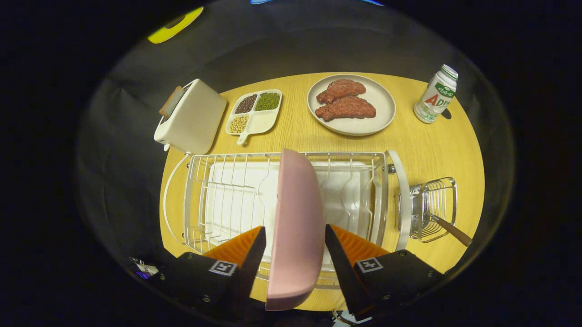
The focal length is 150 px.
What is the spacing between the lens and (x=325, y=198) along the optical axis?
0.26 m

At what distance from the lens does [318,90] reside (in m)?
0.32

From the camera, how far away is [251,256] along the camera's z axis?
89 mm

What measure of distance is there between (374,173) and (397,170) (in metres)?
0.10

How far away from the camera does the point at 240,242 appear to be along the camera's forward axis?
10.6cm

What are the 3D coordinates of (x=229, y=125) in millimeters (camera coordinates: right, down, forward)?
(-185, -141, 371)

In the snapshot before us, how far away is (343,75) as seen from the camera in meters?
0.30

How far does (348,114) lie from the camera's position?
0.915ft

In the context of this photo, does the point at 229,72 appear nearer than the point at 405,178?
No

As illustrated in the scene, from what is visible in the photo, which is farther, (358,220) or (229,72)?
(229,72)

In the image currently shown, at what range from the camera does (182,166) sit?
1.342 ft

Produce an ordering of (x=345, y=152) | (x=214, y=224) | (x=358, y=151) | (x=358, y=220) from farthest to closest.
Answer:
(x=214, y=224), (x=358, y=151), (x=358, y=220), (x=345, y=152)

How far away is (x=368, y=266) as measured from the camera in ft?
0.20

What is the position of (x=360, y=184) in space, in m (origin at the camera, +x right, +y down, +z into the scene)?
(0.115, 0.031, 0.247)

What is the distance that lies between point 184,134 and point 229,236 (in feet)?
0.98

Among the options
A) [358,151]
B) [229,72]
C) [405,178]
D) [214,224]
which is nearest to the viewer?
[405,178]

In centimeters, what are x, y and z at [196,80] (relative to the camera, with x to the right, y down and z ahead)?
(-27.3, -28.2, 26.5)

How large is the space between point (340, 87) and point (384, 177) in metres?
0.27

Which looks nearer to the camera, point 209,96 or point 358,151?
point 358,151

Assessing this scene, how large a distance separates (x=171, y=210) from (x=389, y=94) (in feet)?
2.58

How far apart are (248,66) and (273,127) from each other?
29.8 centimetres

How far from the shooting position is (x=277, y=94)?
354 mm

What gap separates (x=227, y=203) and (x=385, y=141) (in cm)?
37.4
